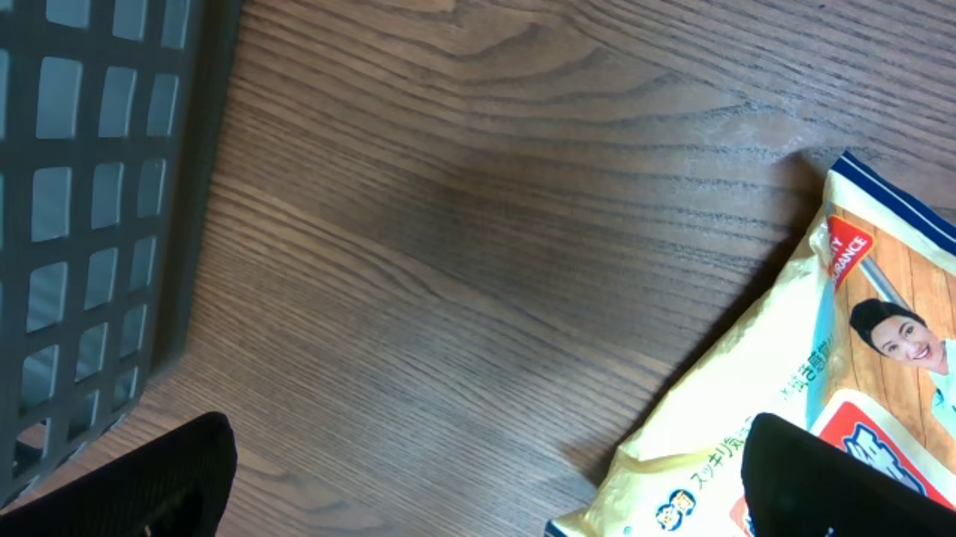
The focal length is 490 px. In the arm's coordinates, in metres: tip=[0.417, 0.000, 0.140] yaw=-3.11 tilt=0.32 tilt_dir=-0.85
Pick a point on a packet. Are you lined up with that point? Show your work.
Packet: at (834, 357)
Spot straight below the gripper: (541, 277)
Error right in the picture ≈ 0.118 m
Error up in the picture ≈ -0.019 m
Picture right, in the arm's axes = (cos(yaw), sin(yaw)) = (cos(-3.11), sin(-3.11)) = (-1.000, -0.032)
Picture up, in the arm's axes = (-sin(yaw), cos(yaw)) = (0.032, -1.000)
Move = error right * picture right + error up * picture up = 0.118 * (-1.000, -0.032) + (-0.019) * (0.032, -1.000) = (-0.119, 0.015) m
Target = tip + move = (0.417, 0.000) + (-0.119, 0.015) = (0.298, 0.015) m
Distance to move = sqrt((-0.119)^2 + 0.015^2) = 0.120 m
Lined up (within 0.02 m)? 0.120 >= 0.02, so no
